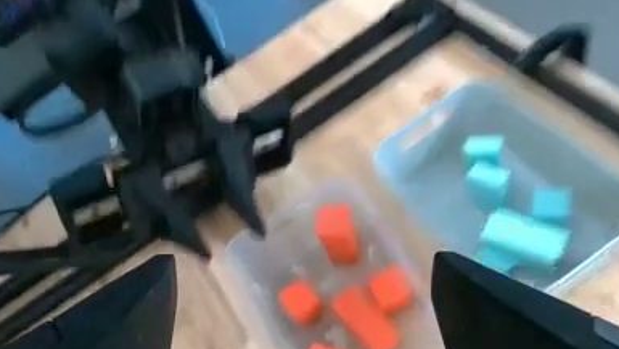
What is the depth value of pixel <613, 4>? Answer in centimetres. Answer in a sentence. Pixel <613, 4> is at a depth of 175.4 centimeters.
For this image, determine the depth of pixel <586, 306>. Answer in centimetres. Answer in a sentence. Along the camera's viewing axis, pixel <586, 306> is 46.1 centimeters out.
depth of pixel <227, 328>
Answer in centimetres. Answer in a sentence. Along the camera's viewing axis, pixel <227, 328> is 53.6 centimeters out.
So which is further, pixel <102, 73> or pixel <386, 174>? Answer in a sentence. Of pixel <102, 73> and pixel <386, 174>, the camera is farther from pixel <386, 174>.
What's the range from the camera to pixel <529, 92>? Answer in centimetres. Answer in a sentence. The depth of pixel <529, 92> is 59.6 centimeters.
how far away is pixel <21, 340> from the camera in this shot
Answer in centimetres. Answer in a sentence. Relative to the camera, pixel <21, 340> sits at a depth of 6.4 centimeters.
